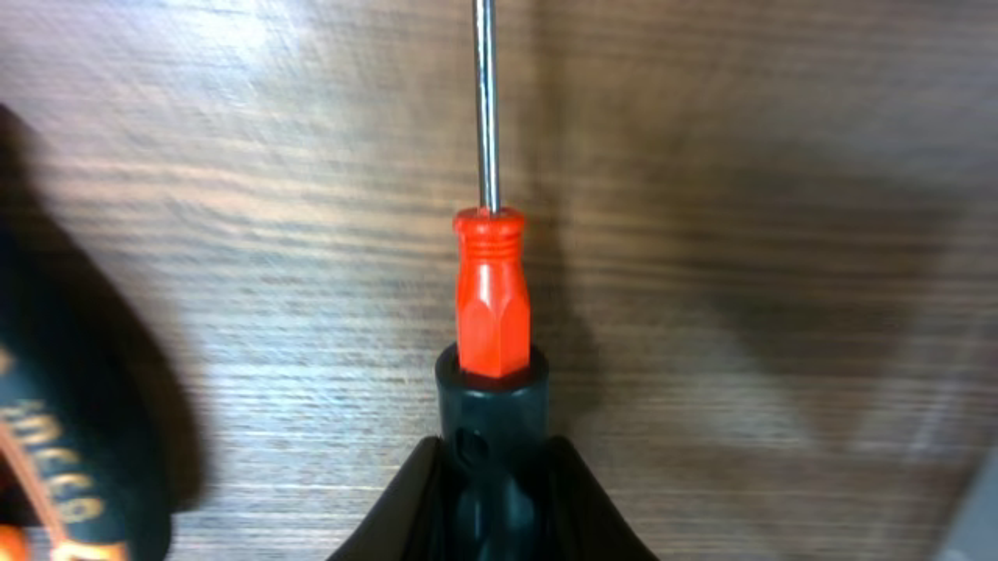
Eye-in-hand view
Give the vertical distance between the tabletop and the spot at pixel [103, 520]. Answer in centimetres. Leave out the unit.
2.1
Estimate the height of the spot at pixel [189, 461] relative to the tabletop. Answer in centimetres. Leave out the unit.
0.0
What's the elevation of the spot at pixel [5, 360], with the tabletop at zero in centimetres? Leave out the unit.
1.9
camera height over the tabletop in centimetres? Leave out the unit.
9.1
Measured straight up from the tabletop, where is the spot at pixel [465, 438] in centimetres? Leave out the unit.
2.6
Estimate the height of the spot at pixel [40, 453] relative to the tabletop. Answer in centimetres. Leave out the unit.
2.1
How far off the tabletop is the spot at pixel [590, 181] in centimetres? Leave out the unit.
0.0
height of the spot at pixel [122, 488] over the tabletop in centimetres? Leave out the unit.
1.7
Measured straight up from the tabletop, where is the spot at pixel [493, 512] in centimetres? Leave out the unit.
2.9
